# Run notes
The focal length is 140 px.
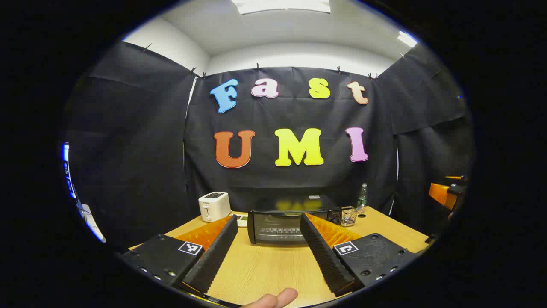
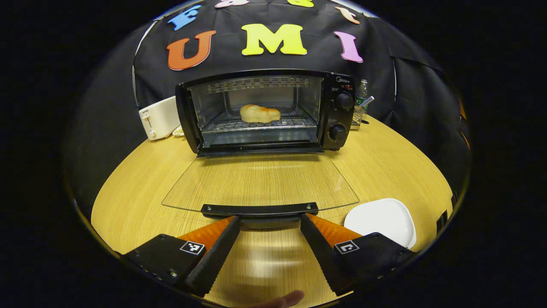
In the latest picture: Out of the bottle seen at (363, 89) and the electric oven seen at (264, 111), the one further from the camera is the bottle.
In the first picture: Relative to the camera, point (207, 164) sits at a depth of 36 in.
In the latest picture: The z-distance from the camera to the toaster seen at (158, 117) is 14 in.
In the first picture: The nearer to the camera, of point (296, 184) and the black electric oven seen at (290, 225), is the black electric oven seen at (290, 225).
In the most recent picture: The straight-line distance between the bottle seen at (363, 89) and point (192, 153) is 26 in.
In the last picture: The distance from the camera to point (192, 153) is 12 in.
